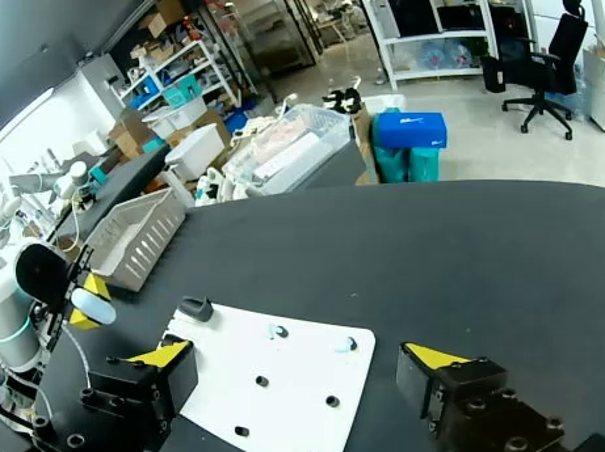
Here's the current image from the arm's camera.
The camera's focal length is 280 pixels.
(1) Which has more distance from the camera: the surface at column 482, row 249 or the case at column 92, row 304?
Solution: The surface at column 482, row 249
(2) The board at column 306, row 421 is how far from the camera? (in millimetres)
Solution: 210 millimetres
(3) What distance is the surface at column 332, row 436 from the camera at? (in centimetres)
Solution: 19.1 centimetres
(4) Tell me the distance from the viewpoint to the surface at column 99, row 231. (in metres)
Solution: 0.667 metres
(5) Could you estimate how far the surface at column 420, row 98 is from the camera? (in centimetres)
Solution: 233.5 centimetres
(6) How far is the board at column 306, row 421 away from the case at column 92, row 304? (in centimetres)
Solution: 23.9 centimetres
